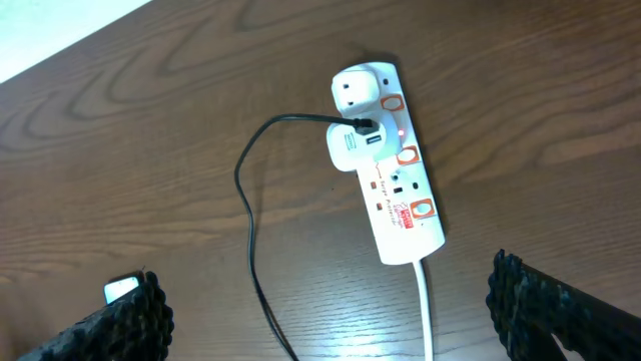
**Question:** Still short of the white adapter near (379, 153) after the jaws advance 300 millimeters straight ahead?
**Answer:** no

**Question:** Give me the side offset to the white adapter near (379, 153), measured from the fingertips. Measure in millimetres. No need to be exact.
**Answer:** 55 millimeters right or so.

